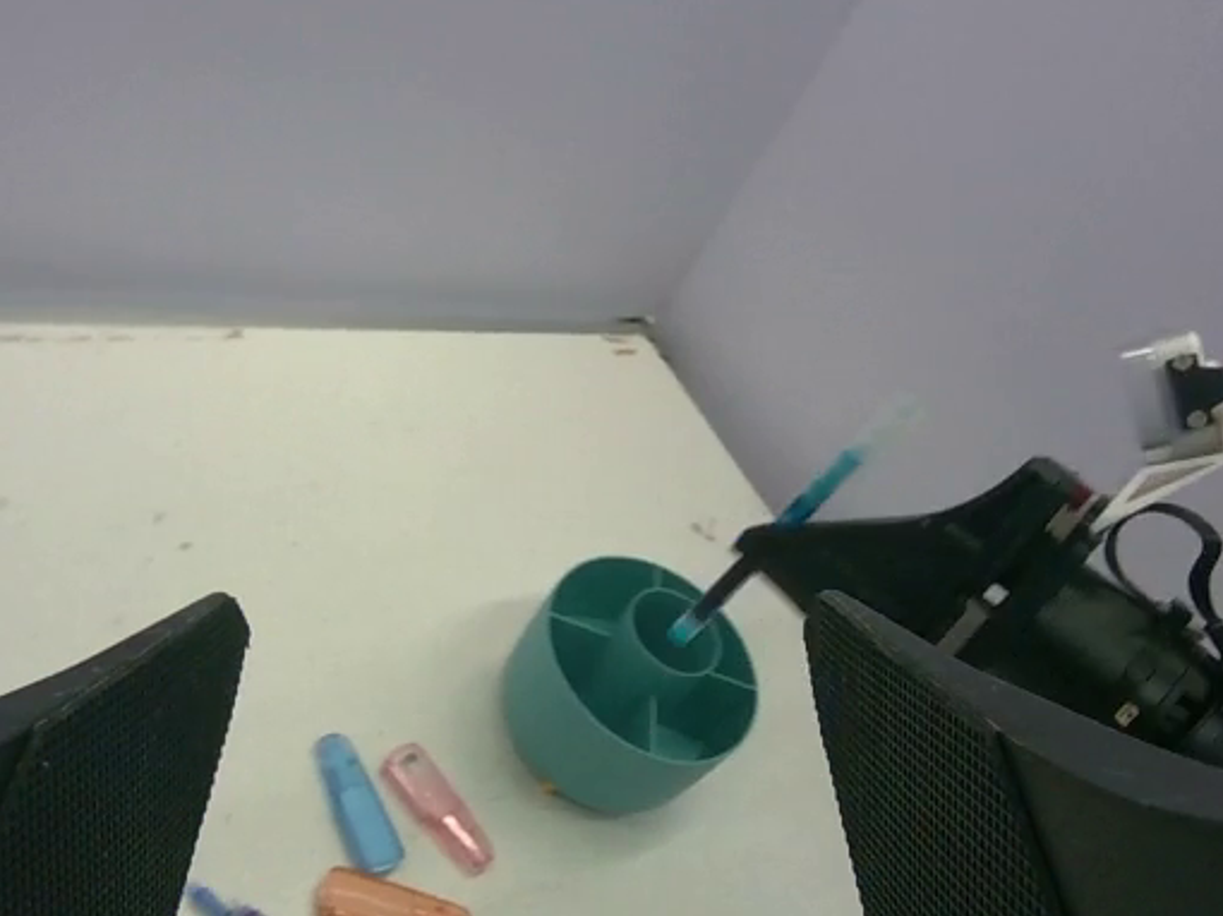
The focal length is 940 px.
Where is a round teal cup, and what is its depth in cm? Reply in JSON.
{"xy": [574, 732], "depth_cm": 53.9}
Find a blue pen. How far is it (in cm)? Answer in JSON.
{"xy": [809, 499], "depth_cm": 40.0}
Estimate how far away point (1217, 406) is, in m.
0.298
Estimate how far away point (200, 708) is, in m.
0.130
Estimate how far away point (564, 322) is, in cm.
98.7
